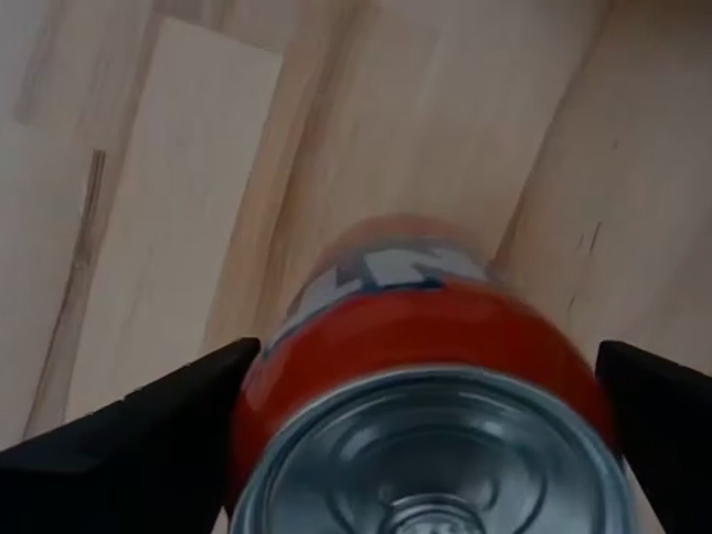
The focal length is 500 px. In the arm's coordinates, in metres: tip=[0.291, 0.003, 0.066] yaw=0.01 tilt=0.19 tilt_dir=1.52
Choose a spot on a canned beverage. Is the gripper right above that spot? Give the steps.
Canned beverage: pixel (421, 435)
Going straight down, the gripper lands at: (435, 365)
Error right in the image: about -0.006 m
Error up in the image: about 0.005 m (as if seen from straight overhead; perspective puts the point's pixel below the landing spot)
Image right, in the arm's axes = (cos(yaw), sin(yaw)) = (cos(0.01), sin(0.01)) = (1.000, 0.010)
Image up, in the arm's axes = (-sin(yaw), cos(yaw)) = (-0.010, 1.000)
Move = error right * image right + error up * image up = -0.006 * (1.000, 0.010) + 0.005 * (-0.010, 1.000) = (-0.006, 0.005) m
Target = tip + move = (0.291, 0.003) + (-0.006, 0.005) = (0.285, 0.008) m
Length of the move = sqrt((-0.006)^2 + 0.005^2) = 0.008 m
Lined up (within 0.02 m)? 0.008 < 0.02, so yes
